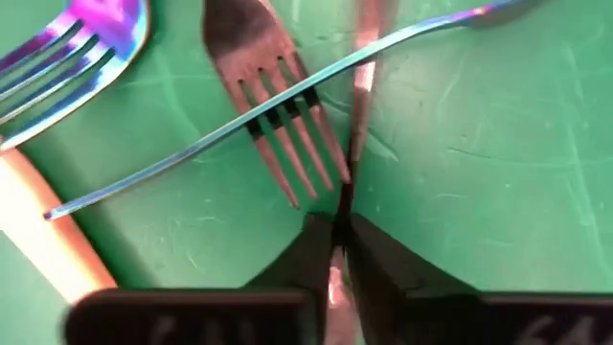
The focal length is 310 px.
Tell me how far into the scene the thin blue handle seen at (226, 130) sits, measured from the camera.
about 8.3 cm
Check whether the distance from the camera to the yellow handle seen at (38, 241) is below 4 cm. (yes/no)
no
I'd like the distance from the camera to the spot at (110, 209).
about 9.0 cm
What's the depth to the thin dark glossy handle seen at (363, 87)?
about 7.8 cm
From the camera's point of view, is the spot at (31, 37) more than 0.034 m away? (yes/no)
yes
